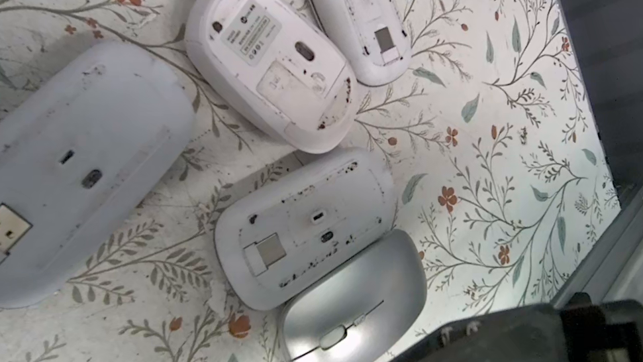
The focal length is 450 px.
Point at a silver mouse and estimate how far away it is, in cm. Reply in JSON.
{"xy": [357, 310], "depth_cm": 25.2}
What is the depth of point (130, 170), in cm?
18.5
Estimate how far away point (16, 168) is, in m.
0.165
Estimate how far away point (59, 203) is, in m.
0.171
